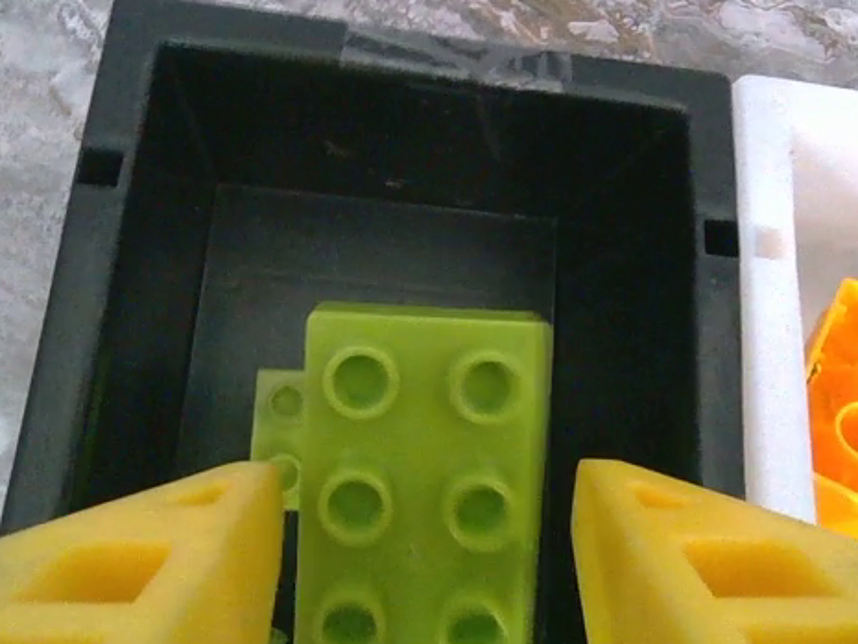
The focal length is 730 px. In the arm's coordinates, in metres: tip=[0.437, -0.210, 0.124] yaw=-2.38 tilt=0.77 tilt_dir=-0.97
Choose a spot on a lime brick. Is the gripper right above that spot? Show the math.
Lime brick: at (427, 395)
Going straight down, the gripper lands at: (424, 501)
Offset right in the image ≈ 0.000 m
Offset up in the image ≈ 0.013 m
Image right, in the arm's axes = (cos(yaw), sin(yaw)) = (cos(-2.38), sin(-2.38)) = (-0.724, -0.690)
Image up, in the arm's axes = (-sin(yaw), cos(yaw)) = (0.690, -0.724)
Move = offset right · image right + offset up · image up = 0.000 · (-0.724, -0.690) + 0.013 · (0.690, -0.724) = (0.009, -0.009) m
New position = tip + move = (0.437, -0.210) + (0.009, -0.009) = (0.446, -0.219) m
Length of the move = √(0.009² + (-0.009)²) = 0.013 m
Lined up (within 0.02 m)? 0.013 < 0.02, so yes
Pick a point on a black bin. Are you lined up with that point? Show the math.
Black bin: at (95, 266)
Going straight down, the gripper lands at: (424, 501)
Offset right in the image ≈ -0.051 m
Offset up in the image ≈ 0.035 m
Image right, in the arm's axes = (cos(yaw), sin(yaw)) = (cos(-2.38), sin(-2.38)) = (-0.724, -0.690)
Image up, in the arm's axes = (-sin(yaw), cos(yaw)) = (0.690, -0.724)
Move = offset right · image right + offset up · image up = -0.051 · (-0.724, -0.690) + 0.035 · (0.690, -0.724) = (0.061, 0.010) m
New position = tip + move = (0.437, -0.210) + (0.061, 0.010) = (0.498, -0.200) m
Length of the move = √(0.061² + 0.010²) = 0.062 m
Lined up (within 0.02 m)? 0.062 ≥ 0.02, so no
